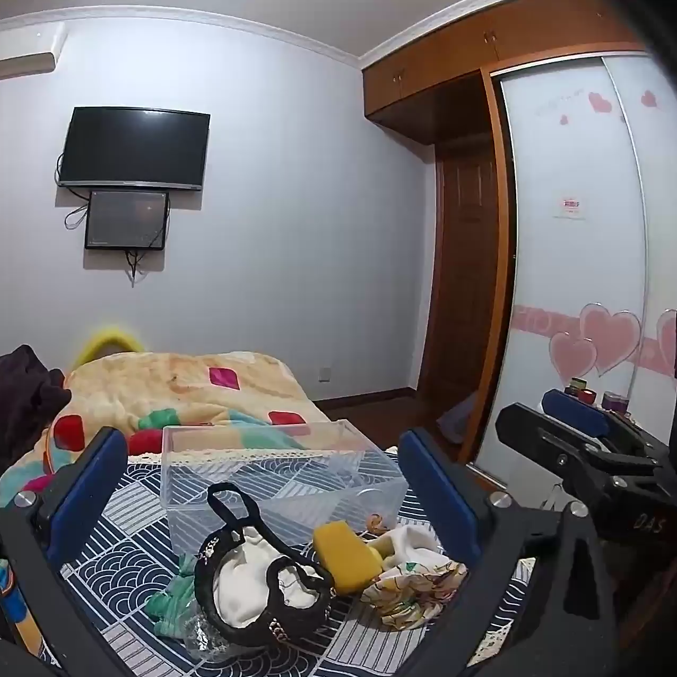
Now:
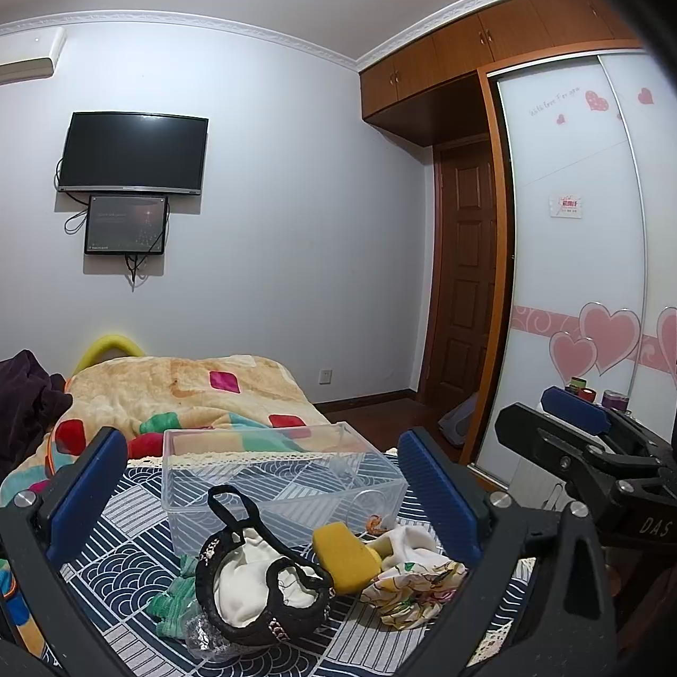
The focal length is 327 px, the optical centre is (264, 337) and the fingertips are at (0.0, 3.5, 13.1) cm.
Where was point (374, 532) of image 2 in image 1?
[374, 531]
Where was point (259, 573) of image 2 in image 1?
[259, 573]
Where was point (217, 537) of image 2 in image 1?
[216, 536]
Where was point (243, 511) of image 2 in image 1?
[243, 509]
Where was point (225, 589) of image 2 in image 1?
[225, 589]
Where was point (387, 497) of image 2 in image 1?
[387, 496]
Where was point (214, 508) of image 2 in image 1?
[214, 506]
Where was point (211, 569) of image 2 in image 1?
[211, 568]
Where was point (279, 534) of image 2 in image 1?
[279, 533]
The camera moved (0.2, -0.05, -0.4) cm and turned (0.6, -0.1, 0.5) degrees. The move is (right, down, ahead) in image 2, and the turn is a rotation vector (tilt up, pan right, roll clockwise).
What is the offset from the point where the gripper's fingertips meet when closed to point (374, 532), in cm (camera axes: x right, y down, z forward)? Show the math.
In image 1: (374, 531)
Lens distortion: too large to triangulate
Depth: about 27.8 cm
Right of the camera: about 11.3 cm
Down from the camera: about 20.0 cm
Offset = (right, down, depth) - fingertips = (11.3, 20.0, 27.8) - (0.0, 3.5, 13.1) = (11.3, 16.5, 14.7) cm
Between the fingers? no
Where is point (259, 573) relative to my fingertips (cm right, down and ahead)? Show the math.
In image 1: (259, 573)
Lens distortion: too large to triangulate
Depth: about 20.1 cm
Right of the camera: about -0.3 cm
Down from the camera: about 18.0 cm
Offset = (right, down, depth) - fingertips = (-0.3, 18.0, 20.1) - (0.0, 3.5, 13.1) = (-0.3, 14.5, 7.0) cm
Between the fingers? no
